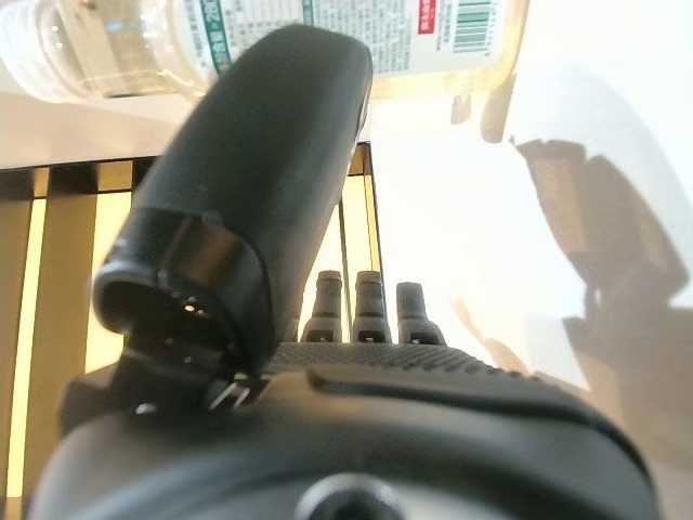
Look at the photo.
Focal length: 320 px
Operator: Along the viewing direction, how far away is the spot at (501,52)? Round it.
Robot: 13 cm
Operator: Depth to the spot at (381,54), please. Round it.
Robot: 13 cm
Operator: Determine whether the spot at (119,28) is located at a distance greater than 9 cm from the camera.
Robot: Yes
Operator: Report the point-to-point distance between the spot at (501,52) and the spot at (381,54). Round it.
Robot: 5 cm
